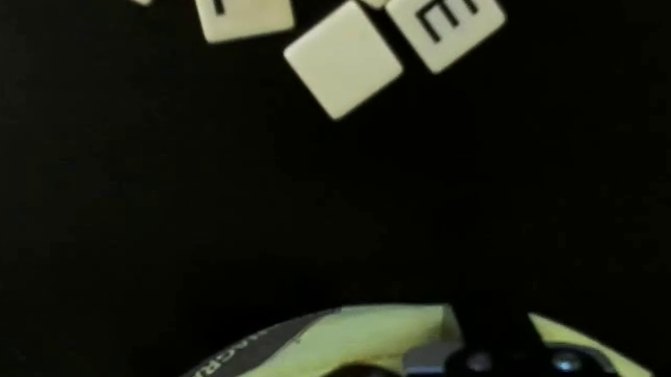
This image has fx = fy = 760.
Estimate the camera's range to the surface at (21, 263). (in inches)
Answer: 7.3 in.
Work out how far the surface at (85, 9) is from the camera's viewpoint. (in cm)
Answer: Approximately 16.1 cm.
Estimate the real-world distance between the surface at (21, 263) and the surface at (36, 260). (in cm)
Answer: Somewhere around 0.4 cm.
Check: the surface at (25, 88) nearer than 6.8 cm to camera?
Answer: No
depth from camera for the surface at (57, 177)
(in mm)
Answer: The camera is 176 mm from the surface at (57, 177).
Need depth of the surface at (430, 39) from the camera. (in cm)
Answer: 16.1 cm, roughly.
